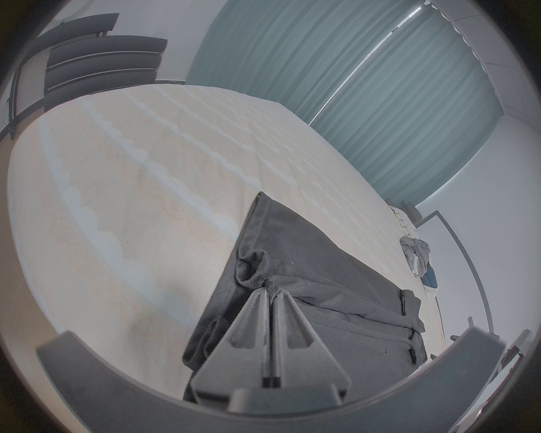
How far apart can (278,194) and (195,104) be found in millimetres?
274

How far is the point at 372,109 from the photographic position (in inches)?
41.65

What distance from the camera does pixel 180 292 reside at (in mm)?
79

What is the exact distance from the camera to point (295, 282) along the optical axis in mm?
116

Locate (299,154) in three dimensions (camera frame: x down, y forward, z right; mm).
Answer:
(-174, 383, 86)

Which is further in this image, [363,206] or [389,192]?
[389,192]

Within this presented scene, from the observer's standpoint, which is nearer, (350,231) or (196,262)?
(196,262)

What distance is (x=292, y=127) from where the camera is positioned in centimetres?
59.3

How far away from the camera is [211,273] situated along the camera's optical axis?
0.321ft

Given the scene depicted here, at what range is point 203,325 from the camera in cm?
7.4

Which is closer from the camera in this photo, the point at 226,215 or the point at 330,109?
the point at 226,215

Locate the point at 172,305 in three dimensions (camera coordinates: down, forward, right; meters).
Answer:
(0.054, 0.071, -0.059)

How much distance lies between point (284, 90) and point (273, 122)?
122.5 centimetres

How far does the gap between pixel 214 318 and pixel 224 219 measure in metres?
0.082

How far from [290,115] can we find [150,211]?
40.30 inches

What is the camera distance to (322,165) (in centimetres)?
44.9

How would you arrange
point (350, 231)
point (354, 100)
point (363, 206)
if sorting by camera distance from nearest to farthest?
point (350, 231) < point (363, 206) < point (354, 100)

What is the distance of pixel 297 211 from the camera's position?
211 mm

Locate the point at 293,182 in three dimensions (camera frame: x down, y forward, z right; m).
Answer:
(-0.060, 0.254, 0.043)

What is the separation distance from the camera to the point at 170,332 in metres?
0.061

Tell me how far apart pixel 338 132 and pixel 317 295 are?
1.652 metres

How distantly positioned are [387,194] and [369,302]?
1.984 m

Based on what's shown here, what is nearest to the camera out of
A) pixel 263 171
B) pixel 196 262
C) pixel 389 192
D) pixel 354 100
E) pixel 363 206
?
pixel 196 262
